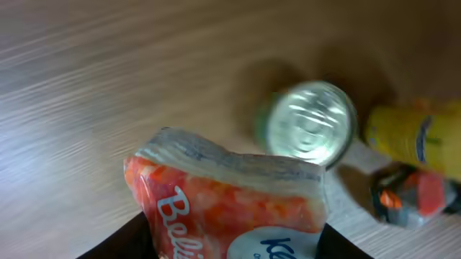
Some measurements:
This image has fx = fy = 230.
The gripper's remaining advance to be level with the silver-topped can located at column 310, row 124 is 9.9 centimeters.
The distance from the fingertips to the red-and-white plastic packet located at column 230, row 201 is 3.3 centimeters.
The left/right displacement of the yellow container located at column 417, row 137 relative to the tool tip is 14.0 centimeters to the right.
In the photo, the silver-topped can located at column 310, row 124 is found to the right of the gripper.
Moving straight along its axis, the tool tip reaches the level of the yellow container located at column 417, row 137 after 8.3 centimeters.
